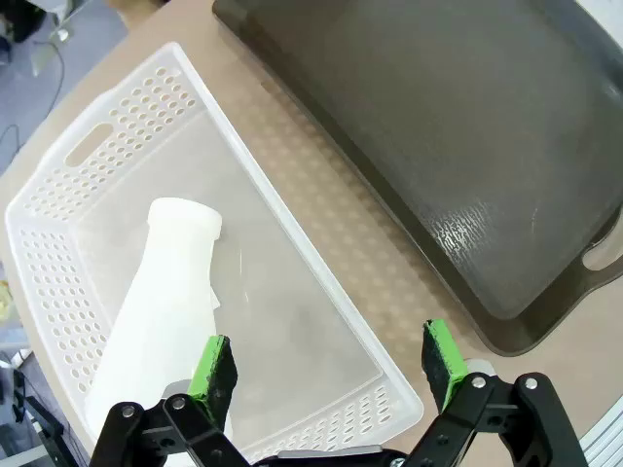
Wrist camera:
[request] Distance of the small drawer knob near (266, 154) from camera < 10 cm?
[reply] I can't tell, because I don't see any small drawer knob.
[request] How far does the dark tray near (437, 125) lie from the point of view of this shot?
[reply] Roughly 24.8 cm
[request] how far is pixel (163, 416) from pixel (267, 297) in real life
[reply] Roughly 16.4 cm
